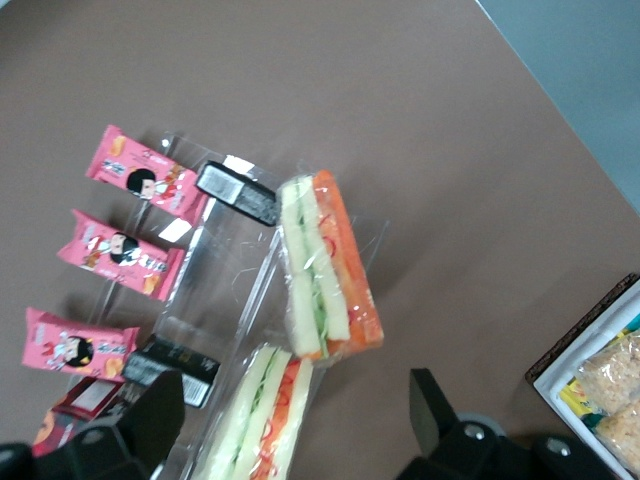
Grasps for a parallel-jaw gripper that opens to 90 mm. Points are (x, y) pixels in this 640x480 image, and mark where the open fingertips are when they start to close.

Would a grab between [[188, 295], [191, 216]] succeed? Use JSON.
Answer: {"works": false, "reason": "slips"}

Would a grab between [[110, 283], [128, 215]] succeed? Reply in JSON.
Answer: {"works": true}

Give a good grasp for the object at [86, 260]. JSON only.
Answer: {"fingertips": [[128, 292], [131, 213]]}

